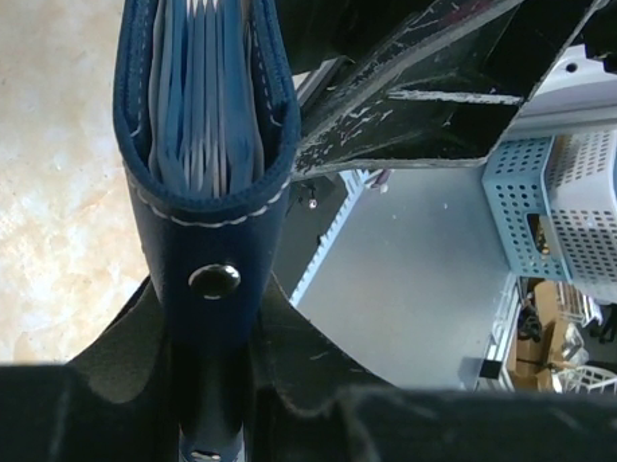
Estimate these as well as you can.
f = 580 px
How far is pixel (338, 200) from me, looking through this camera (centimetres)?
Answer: 56 centimetres
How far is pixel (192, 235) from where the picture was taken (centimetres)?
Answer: 7 centimetres
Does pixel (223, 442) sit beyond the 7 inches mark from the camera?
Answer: no
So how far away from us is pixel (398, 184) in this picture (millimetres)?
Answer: 665 millimetres
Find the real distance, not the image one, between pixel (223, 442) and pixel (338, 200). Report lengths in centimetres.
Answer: 45 centimetres
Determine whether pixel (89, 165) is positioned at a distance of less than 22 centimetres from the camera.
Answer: no
